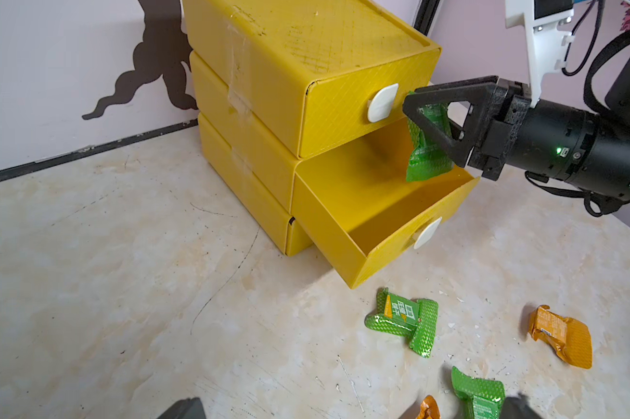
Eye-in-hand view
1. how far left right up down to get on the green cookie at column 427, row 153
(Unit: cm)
8.0 to the right, 1.2 up
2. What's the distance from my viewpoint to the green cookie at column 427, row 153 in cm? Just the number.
31.4
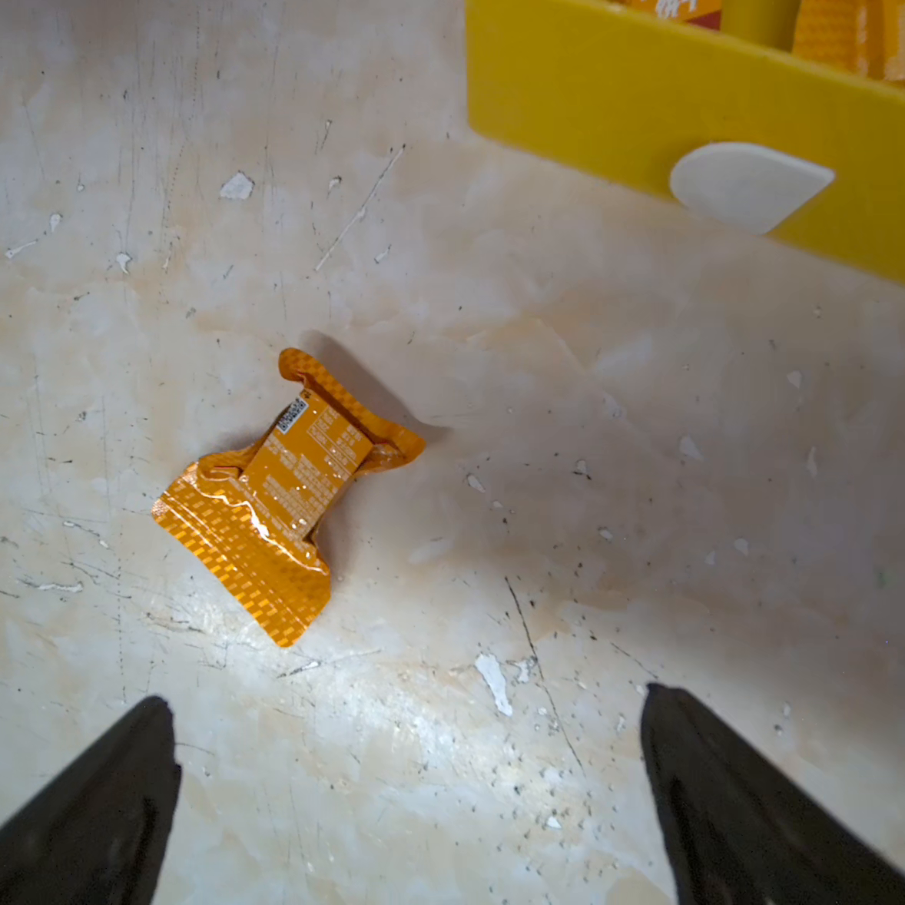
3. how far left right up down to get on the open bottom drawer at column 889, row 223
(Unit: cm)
14.7 to the right, 6.9 up
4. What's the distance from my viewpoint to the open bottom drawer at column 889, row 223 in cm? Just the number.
16.1
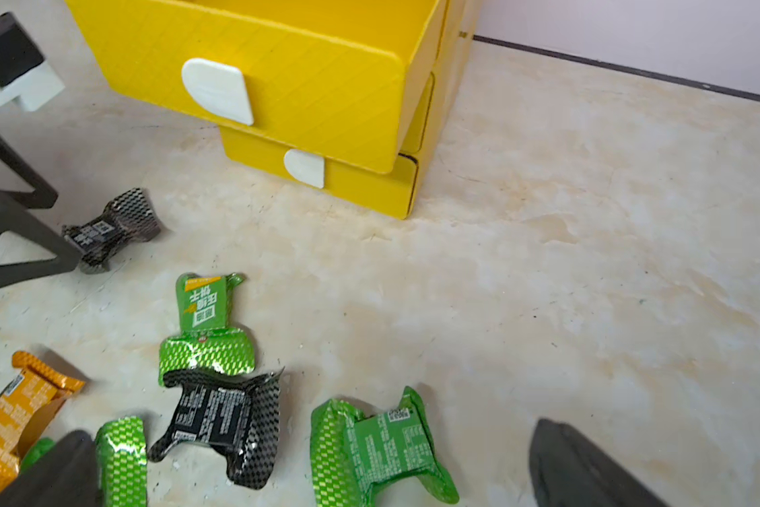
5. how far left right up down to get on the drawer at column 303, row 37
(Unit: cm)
0.8 to the left, 5.8 up
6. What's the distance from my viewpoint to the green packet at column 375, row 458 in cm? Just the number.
27.4
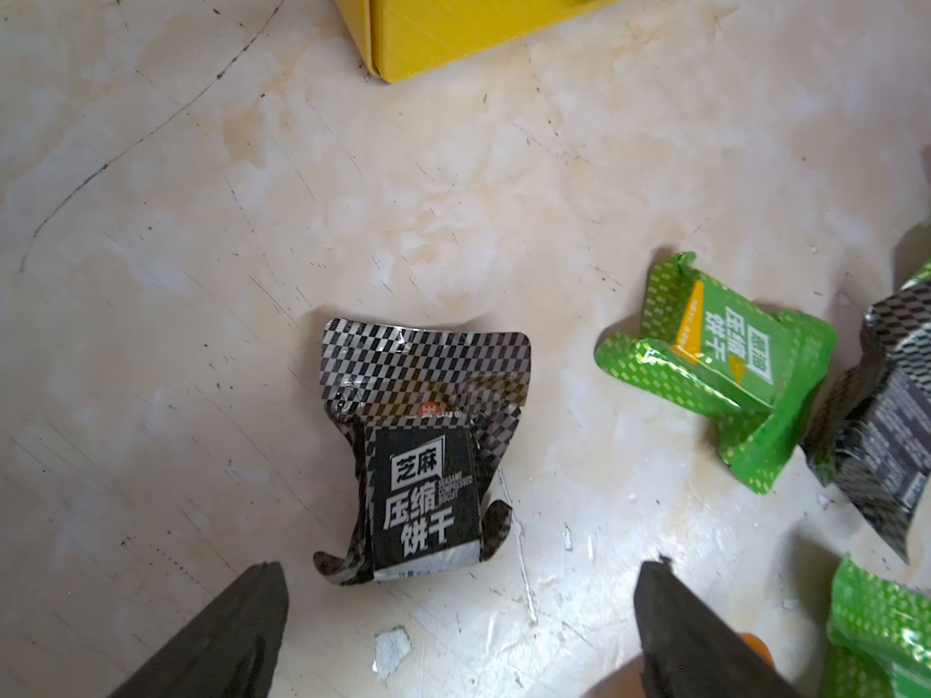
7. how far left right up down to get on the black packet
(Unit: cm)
0.9 to the left, 0.7 up
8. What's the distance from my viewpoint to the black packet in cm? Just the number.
12.1
